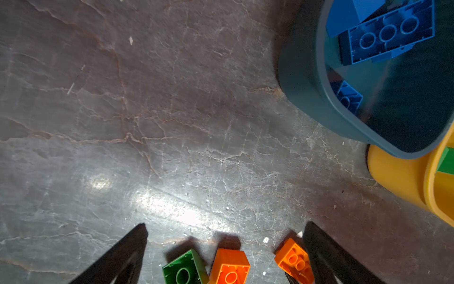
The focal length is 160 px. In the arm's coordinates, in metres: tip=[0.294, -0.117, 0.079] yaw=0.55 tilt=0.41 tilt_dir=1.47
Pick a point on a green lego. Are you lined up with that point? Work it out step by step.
Green lego: pixel (185, 271)
Where the gripper would land: (205, 184)
Offset right in the picture ≈ -0.023 m
Offset up in the picture ≈ -0.080 m
Picture right, in the arm's axes = (cos(yaw), sin(yaw)) = (cos(0.55), sin(0.55)) = (0.853, 0.523)
Picture up, in the arm's axes = (-sin(yaw), cos(yaw)) = (-0.523, 0.853)
Move = offset right · picture right + offset up · picture up = -0.023 · (0.853, 0.523) + (-0.080) · (-0.523, 0.853) = (0.022, -0.080) m
Target = tip + move = (0.294, -0.117) + (0.022, -0.080) = (0.316, -0.197) m
Distance to move = √(0.022² + (-0.080)²) = 0.083 m
Lined up (within 0.02 m)? 0.083 ≥ 0.02, so no
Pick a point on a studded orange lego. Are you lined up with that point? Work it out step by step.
Studded orange lego: pixel (230, 268)
Where the gripper would land: (205, 184)
Offset right in the picture ≈ 0.021 m
Offset up in the picture ≈ -0.079 m
Picture right, in the arm's axes = (cos(yaw), sin(yaw)) = (cos(0.55), sin(0.55)) = (0.853, 0.523)
Picture up, in the arm's axes = (-sin(yaw), cos(yaw)) = (-0.523, 0.853)
Move = offset right · picture right + offset up · picture up = 0.021 · (0.853, 0.523) + (-0.079) · (-0.523, 0.853) = (0.059, -0.056) m
Target = tip + move = (0.294, -0.117) + (0.059, -0.056) = (0.353, -0.173) m
Distance to move = √(0.059² + (-0.056)²) = 0.081 m
Lined up (within 0.02 m)? 0.081 ≥ 0.02, so no
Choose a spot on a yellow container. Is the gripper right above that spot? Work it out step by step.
Yellow container: pixel (412, 179)
Where the gripper would land: (205, 184)
Offset right in the picture ≈ 0.201 m
Offset up in the picture ≈ 0.006 m
Picture right, in the arm's axes = (cos(yaw), sin(yaw)) = (cos(0.55), sin(0.55)) = (0.853, 0.523)
Picture up, in the arm's axes = (-sin(yaw), cos(yaw)) = (-0.523, 0.853)
Move = offset right · picture right + offset up · picture up = 0.201 · (0.853, 0.523) + 0.006 · (-0.523, 0.853) = (0.168, 0.110) m
Target = tip + move = (0.294, -0.117) + (0.168, 0.110) = (0.462, -0.007) m
Distance to move = √(0.168² + 0.110²) = 0.201 m
Lined up (within 0.02 m)? 0.201 ≥ 0.02, so no
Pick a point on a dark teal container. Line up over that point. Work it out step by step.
Dark teal container: pixel (402, 119)
Where the gripper would land: (205, 184)
Offset right in the picture ≈ 0.200 m
Offset up in the picture ≈ 0.060 m
Picture right, in the arm's axes = (cos(yaw), sin(yaw)) = (cos(0.55), sin(0.55)) = (0.853, 0.523)
Picture up, in the arm's axes = (-sin(yaw), cos(yaw)) = (-0.523, 0.853)
Move = offset right · picture right + offset up · picture up = 0.200 · (0.853, 0.523) + 0.060 · (-0.523, 0.853) = (0.139, 0.156) m
Target = tip + move = (0.294, -0.117) + (0.139, 0.156) = (0.433, 0.039) m
Distance to move = √(0.139² + 0.156²) = 0.209 m
Lined up before the move (within 0.02 m)? 0.209 ≥ 0.02, so no
